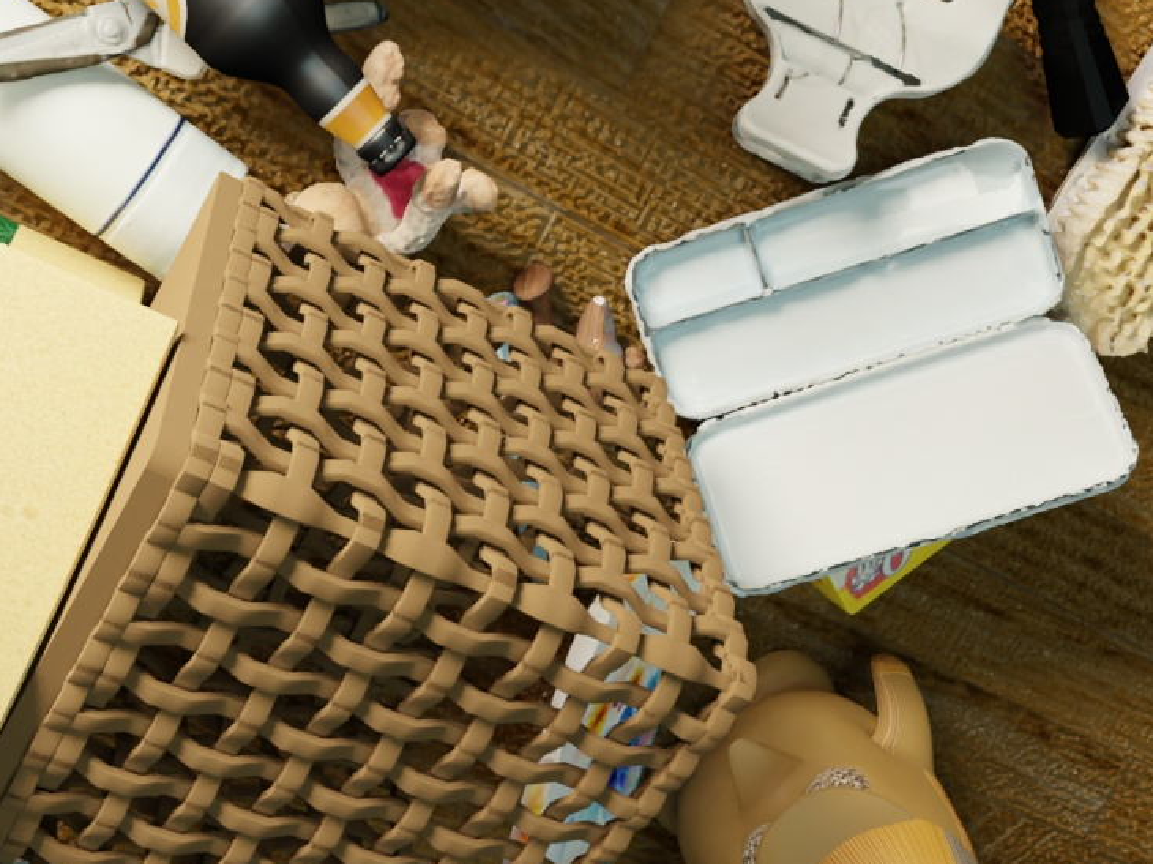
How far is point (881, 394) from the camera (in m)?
0.675
